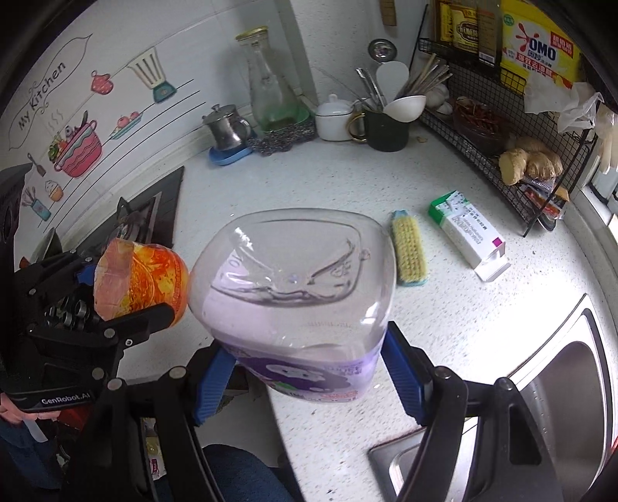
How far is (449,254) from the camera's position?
0.866 feet

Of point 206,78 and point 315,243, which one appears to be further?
point 206,78

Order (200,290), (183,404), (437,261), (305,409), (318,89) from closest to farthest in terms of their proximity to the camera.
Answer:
(183,404) → (200,290) → (305,409) → (437,261) → (318,89)

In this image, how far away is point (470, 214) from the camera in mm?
257

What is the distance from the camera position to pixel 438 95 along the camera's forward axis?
1.085ft

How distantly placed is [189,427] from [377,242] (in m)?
0.09

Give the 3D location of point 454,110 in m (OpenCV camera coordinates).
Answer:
(0.266, -0.282, 0.304)

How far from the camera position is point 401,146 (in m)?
0.37

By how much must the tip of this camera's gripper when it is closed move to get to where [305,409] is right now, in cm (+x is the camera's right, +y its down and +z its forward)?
(-0.7, 11.9, 8.7)

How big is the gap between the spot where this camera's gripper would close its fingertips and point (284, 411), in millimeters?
155

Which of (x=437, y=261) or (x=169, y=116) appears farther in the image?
(x=169, y=116)

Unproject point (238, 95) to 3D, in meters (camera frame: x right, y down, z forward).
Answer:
(-0.183, -0.424, 0.462)

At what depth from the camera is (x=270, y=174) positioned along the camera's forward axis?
41.4 cm

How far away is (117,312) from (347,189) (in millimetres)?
337

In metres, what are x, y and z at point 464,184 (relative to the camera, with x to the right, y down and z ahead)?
(0.255, -0.130, 0.313)

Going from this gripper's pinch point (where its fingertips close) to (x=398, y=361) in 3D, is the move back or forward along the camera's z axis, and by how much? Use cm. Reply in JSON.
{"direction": "back", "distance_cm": 3.9}

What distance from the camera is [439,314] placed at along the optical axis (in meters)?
0.23

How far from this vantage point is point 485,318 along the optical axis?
215mm

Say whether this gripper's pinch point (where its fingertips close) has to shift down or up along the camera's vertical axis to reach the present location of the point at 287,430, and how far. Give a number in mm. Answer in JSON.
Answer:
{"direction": "down", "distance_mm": 143}

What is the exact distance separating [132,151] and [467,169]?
0.80 m

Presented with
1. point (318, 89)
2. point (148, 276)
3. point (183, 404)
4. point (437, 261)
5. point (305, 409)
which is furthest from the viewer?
point (318, 89)

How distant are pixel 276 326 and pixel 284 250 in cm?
2.9

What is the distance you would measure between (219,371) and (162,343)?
28.3cm

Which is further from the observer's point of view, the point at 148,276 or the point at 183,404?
the point at 148,276

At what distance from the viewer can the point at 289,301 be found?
0.08 meters

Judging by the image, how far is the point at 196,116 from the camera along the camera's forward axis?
47.0 centimetres

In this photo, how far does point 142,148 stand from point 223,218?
0.40 m
